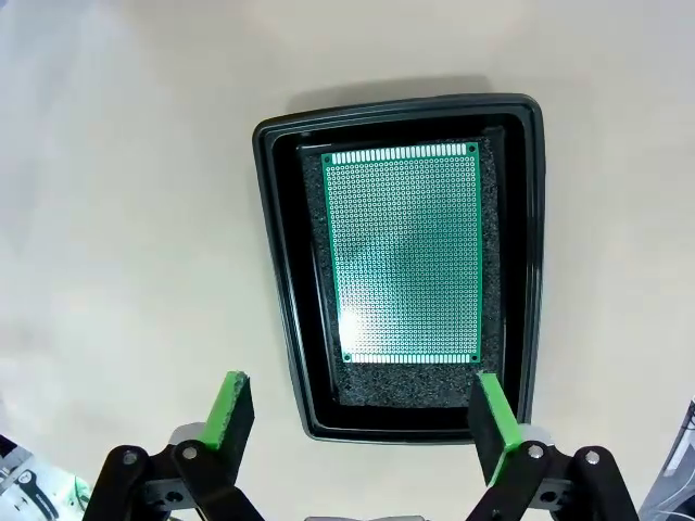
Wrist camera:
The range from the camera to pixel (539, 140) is 0.156 m.
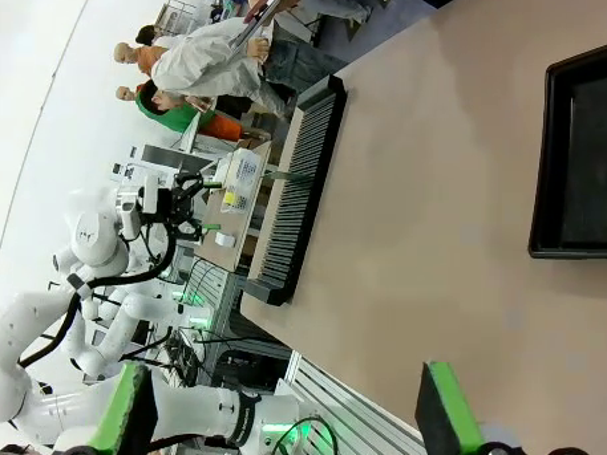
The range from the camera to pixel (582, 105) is 0.383 m.
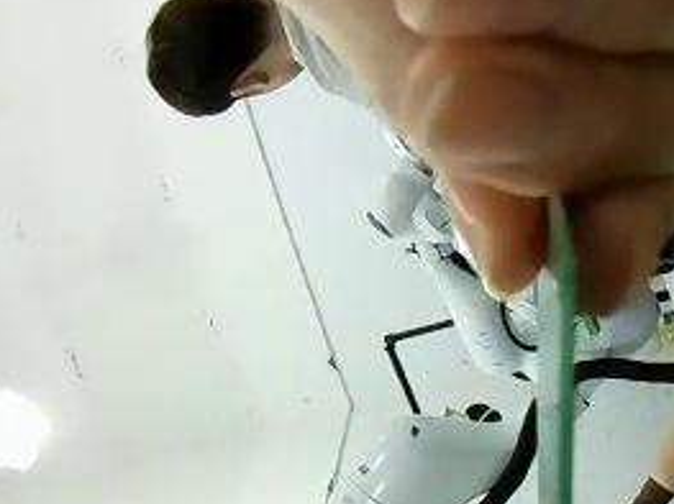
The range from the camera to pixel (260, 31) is 1.373 m.
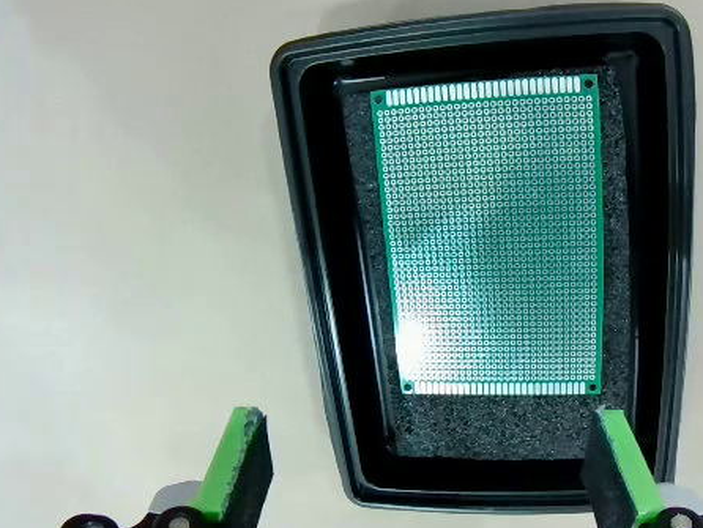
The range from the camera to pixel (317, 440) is 0.266 m.
